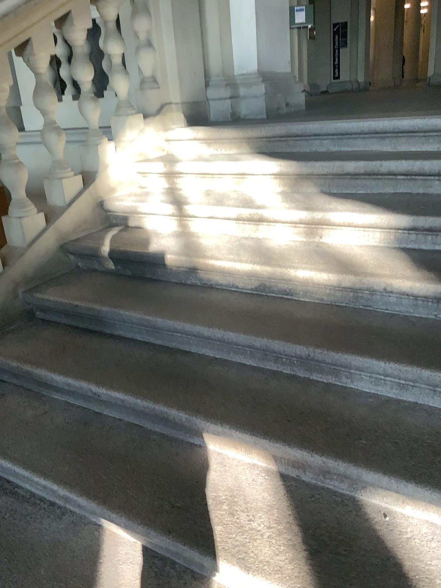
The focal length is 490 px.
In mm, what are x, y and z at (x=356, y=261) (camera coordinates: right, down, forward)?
(524, -99, 1881)

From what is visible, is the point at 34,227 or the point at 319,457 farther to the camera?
the point at 34,227

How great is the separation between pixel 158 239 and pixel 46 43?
1.01 meters

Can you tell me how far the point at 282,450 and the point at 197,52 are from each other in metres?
2.60

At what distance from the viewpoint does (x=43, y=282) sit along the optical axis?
7.61 feet

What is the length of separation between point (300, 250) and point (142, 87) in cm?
156

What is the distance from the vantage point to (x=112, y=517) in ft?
4.52

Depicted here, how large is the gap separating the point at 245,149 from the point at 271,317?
1268 mm

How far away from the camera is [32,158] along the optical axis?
7.56 ft

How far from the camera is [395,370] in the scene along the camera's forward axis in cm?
143

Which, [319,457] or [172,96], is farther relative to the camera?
[172,96]

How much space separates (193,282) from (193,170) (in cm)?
87

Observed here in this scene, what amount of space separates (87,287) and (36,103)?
0.88 metres

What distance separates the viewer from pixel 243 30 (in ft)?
10.5

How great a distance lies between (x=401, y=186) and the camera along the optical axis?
6.86 feet

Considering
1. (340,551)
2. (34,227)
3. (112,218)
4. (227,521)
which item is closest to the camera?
(340,551)

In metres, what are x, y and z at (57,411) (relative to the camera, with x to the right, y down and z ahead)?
(-0.61, 0.46, 1.84)

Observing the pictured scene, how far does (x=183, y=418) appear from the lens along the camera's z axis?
156 centimetres

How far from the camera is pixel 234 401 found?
1562 millimetres

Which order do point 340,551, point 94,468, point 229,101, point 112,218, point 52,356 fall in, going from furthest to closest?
point 229,101 → point 112,218 → point 52,356 → point 94,468 → point 340,551

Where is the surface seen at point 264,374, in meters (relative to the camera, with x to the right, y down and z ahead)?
(0.15, 0.30, 1.70)

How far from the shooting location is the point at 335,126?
252 cm

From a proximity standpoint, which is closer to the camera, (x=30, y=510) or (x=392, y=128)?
(x=30, y=510)
